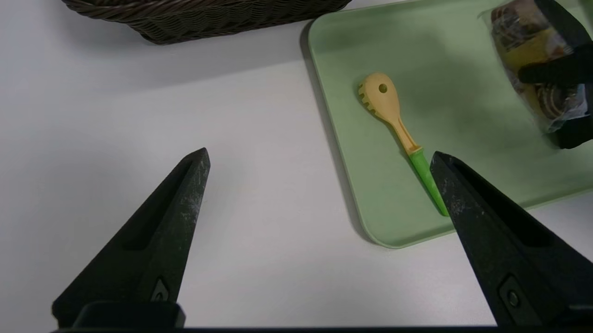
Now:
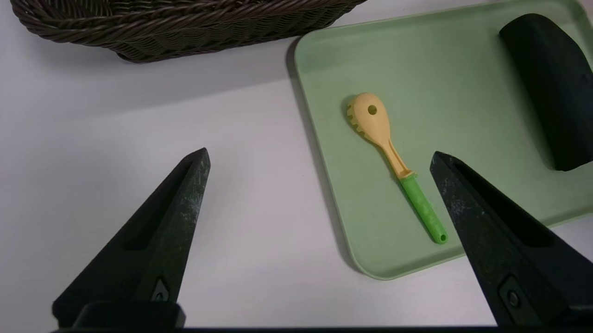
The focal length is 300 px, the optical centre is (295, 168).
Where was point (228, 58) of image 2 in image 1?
[245, 40]
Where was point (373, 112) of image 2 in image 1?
[384, 90]
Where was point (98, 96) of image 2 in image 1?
[123, 76]
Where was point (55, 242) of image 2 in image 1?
[86, 211]
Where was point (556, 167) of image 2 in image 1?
[560, 145]
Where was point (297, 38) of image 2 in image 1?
[311, 21]
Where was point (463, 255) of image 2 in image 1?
hidden
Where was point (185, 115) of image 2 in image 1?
[204, 93]
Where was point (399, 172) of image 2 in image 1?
[408, 148]
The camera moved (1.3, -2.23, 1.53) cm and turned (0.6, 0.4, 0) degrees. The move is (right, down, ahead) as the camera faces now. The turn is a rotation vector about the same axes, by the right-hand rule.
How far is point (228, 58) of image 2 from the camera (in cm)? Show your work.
Match in image 1: (245, 40)
Lens distortion: small
Without the rotation = (245, 40) rotated by (-0.6, -0.4, 0) degrees = (243, 44)
Parallax in x = 243 − 228 = 15 px
Pixels from centre = 243 − 295 = -52 px
Depth = (focal length × move right − pixels from centre × move ahead) ÷ parallax = (300 × 1.3 − (-52) × 1.53) ÷ 15 = (390 − (-79.56)) ÷ 15 = 469.56 ÷ 15 = 31.3 cm
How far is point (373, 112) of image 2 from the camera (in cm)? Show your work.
Match in image 1: (384, 90)
Lens distortion: small
Without the rotation = (384, 90) rotated by (-0.6, -0.4, 0) degrees = (381, 94)
Parallax in y = 94 − 112 = -18 px
Pixels from centre = 94 − 168 = -74 px
Depth = (focal length × move down − pixels from centre × move ahead) ÷ parallax = (300 × (-2.23) − (-74) × 1.53) ÷ (-18) = (-669 − (-113.22)) ÷ (-18) = -555.78 ÷ (-18) = 30.9 cm
